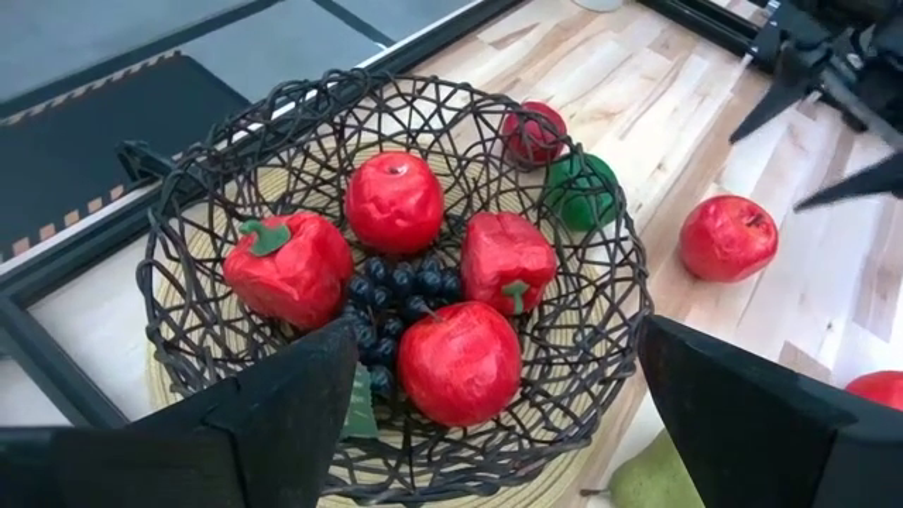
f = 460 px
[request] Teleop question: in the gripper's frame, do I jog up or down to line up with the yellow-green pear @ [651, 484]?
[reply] down
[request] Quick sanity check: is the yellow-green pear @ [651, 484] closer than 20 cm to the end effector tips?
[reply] no
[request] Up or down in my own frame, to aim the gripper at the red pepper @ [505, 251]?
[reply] down
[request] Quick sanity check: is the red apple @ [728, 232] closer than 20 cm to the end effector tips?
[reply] no
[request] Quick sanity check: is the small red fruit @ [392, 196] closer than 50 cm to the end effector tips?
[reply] yes
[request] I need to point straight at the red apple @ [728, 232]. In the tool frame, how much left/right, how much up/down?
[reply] right 22.9 cm and down 5.9 cm
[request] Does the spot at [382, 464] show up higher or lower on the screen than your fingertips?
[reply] lower
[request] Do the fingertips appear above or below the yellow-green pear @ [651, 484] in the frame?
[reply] above
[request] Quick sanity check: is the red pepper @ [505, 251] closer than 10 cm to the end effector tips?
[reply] no
